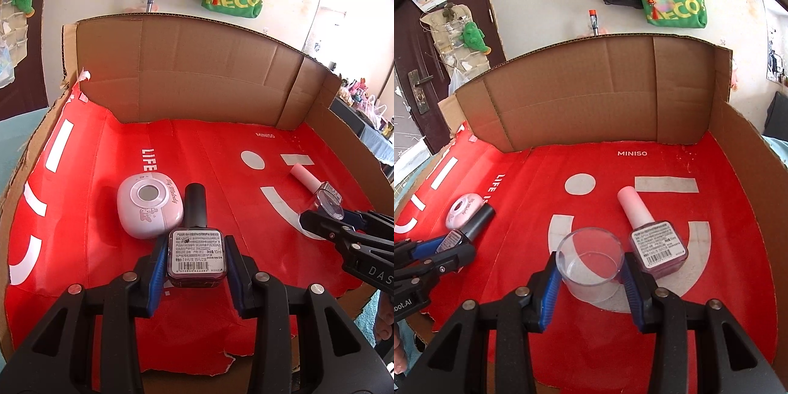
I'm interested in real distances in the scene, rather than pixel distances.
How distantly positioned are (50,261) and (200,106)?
0.23 meters

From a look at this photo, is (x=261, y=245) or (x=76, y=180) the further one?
(x=261, y=245)

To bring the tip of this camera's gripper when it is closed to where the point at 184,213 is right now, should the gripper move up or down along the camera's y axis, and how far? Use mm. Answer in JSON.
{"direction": "up", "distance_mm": 21}

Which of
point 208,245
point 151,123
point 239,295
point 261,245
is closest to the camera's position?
point 239,295

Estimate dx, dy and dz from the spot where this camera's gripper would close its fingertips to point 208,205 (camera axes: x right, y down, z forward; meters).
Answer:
(0.011, -0.025, 0.024)

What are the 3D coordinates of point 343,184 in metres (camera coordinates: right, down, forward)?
(0.218, -0.018, 0.217)

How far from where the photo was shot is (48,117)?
3.68 inches

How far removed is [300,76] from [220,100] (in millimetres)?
133

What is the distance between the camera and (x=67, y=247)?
0.09 metres

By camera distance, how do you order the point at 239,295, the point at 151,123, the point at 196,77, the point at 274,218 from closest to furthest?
the point at 239,295 → the point at 274,218 → the point at 196,77 → the point at 151,123

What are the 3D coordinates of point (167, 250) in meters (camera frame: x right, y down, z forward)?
(-0.017, 0.032, 0.108)

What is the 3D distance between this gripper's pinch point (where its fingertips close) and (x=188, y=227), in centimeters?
2.1

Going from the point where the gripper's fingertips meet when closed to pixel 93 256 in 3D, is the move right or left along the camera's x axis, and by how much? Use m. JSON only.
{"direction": "left", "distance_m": 0.063}

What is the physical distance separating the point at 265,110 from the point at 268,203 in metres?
0.16

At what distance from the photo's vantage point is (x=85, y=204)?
11.5 centimetres

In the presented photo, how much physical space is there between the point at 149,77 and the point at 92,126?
0.270 ft

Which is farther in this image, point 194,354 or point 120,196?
point 120,196

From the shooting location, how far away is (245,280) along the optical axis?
0.253 feet

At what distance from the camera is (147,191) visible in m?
0.12

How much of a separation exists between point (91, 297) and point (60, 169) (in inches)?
3.78

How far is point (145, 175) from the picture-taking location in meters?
0.14

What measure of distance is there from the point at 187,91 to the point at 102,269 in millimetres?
205

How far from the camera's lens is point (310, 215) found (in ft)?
0.47

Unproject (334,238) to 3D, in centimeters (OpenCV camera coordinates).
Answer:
(11.1, 3.4, 11.9)

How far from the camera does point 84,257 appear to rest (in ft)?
0.32

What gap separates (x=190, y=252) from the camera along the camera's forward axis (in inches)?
4.05

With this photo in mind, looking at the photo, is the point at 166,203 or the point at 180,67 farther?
the point at 180,67
